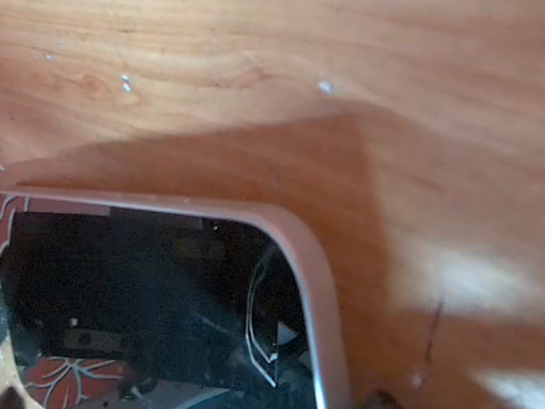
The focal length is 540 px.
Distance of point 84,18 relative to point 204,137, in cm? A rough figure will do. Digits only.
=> 5
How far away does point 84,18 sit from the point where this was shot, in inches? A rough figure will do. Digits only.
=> 5
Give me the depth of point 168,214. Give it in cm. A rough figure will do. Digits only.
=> 11
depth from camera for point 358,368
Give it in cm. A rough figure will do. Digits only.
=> 11
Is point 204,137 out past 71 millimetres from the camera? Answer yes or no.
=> yes
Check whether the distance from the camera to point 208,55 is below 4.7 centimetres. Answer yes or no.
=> no
